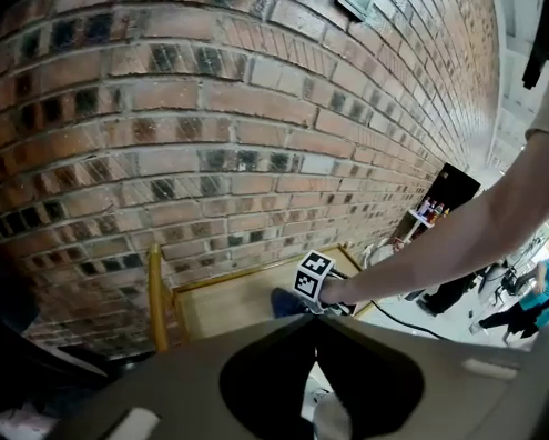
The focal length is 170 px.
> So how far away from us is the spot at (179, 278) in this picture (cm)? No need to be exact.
49
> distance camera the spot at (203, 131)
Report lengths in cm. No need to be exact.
30
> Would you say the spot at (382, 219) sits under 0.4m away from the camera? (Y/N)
N
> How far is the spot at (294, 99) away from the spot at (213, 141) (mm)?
188
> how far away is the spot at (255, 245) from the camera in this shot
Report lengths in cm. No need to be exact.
56
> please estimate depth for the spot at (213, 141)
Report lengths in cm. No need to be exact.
32
